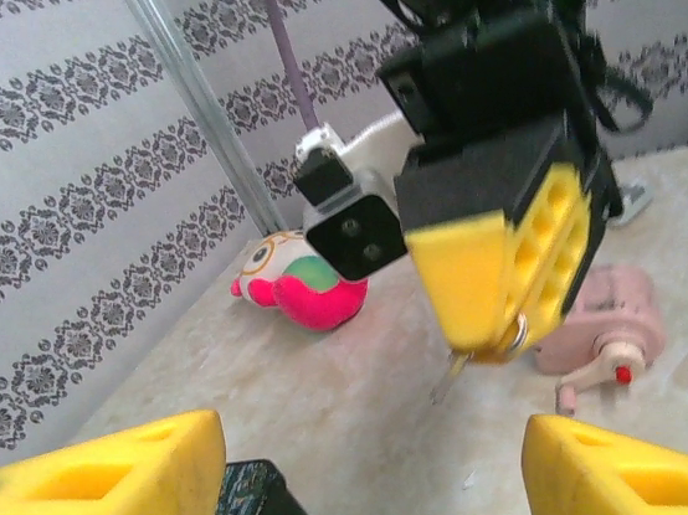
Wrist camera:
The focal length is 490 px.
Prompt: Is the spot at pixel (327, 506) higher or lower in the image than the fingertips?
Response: Lower

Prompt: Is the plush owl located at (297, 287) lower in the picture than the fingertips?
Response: No

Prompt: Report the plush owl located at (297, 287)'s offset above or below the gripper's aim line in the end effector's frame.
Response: Down by 16.8 centimetres

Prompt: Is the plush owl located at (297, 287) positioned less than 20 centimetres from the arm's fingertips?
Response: No

